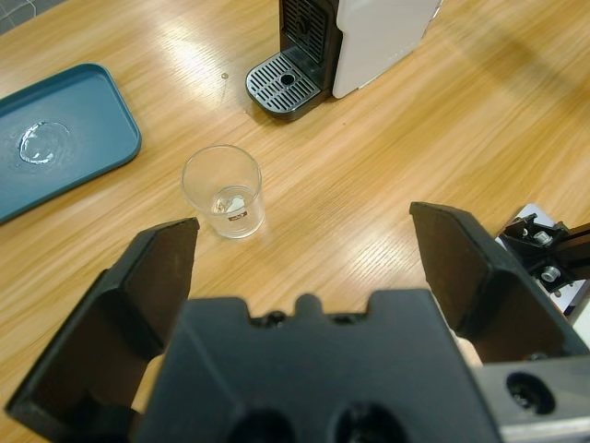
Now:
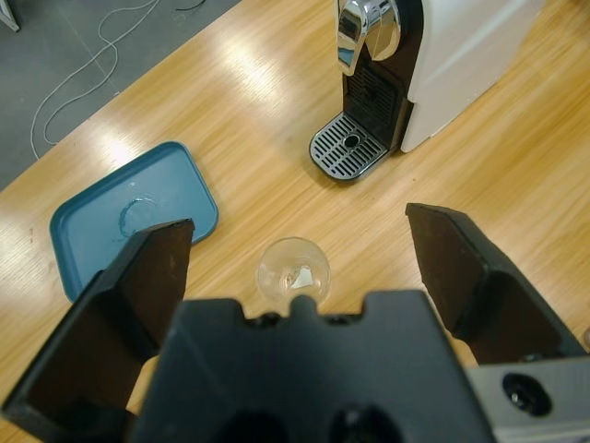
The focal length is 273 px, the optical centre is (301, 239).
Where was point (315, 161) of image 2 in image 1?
[251, 94]
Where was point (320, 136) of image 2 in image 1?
[256, 71]
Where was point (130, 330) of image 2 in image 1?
on the gripper
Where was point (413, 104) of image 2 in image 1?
[342, 34]
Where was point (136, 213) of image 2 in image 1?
[41, 137]
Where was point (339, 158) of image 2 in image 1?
[275, 93]
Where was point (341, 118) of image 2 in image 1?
[278, 58]
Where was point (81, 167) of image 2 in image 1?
out of view
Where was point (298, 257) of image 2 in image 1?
[230, 186]
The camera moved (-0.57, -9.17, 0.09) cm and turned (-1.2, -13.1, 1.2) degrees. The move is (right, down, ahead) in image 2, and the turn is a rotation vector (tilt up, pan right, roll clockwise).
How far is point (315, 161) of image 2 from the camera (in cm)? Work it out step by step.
In image 1: (251, 94)
Lens distortion: small
With the camera's turn undone = (251, 94) rotated by (1.2, 13.1, -1.2) degrees = (311, 89)
Shift in y = 89 - 161 = -72 px
Pixels from centre = 89 - 239 = -150 px
Depth = (focal length · move down - pixels from centre · move ahead) / shift = (273 · (-9.17) - (-150) · 0.09) / (-72) = (-2503.41 - (-13.5)) / (-72) = -2489.91 / (-72) = 34.6 cm
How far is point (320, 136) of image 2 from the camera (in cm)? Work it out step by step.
In image 1: (256, 71)
Lens distortion: small
With the camera's turn undone = (256, 71) rotated by (1.2, 13.1, -1.2) degrees = (315, 66)
Shift in y = 66 - 136 = -70 px
Pixels from centre = 66 - 239 = -173 px
Depth = (focal length · move down - pixels from centre · move ahead) / shift = (273 · (-9.17) - (-173) · 0.09) / (-70) = (-2503.41 - (-15.57)) / (-70) = -2487.84 / (-70) = 35.5 cm
